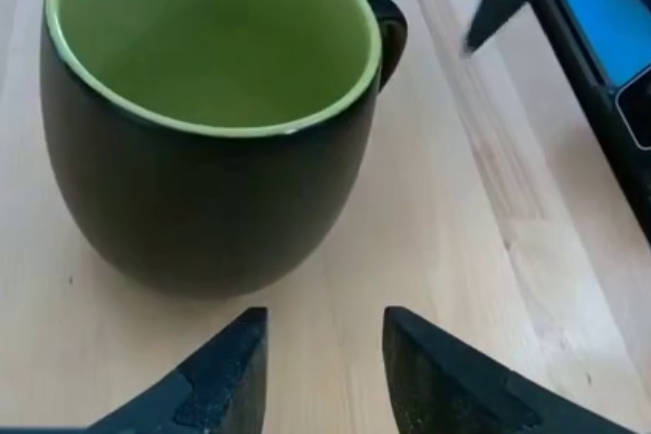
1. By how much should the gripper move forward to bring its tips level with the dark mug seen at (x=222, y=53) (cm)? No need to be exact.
9
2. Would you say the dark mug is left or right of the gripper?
left
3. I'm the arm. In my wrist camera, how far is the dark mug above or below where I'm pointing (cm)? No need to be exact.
up: 6
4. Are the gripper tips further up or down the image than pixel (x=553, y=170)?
down
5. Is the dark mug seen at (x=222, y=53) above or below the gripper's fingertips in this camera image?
above
